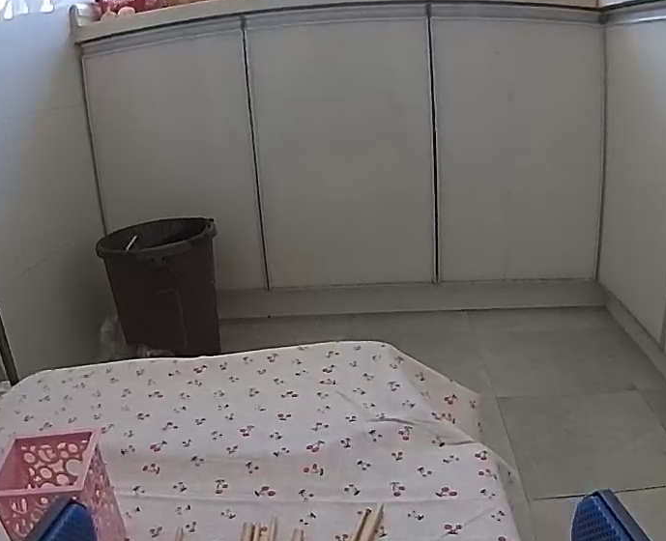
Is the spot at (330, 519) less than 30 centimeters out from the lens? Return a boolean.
false
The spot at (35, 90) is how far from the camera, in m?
It's about 1.090 meters away.
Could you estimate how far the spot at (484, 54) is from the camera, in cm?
122.8 centimeters, roughly.
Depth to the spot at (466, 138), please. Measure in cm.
129.3 centimeters.
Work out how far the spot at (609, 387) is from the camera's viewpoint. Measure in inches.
Its depth is about 42.0 inches.
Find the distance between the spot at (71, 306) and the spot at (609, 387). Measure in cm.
Straight line: 113.9 centimeters.
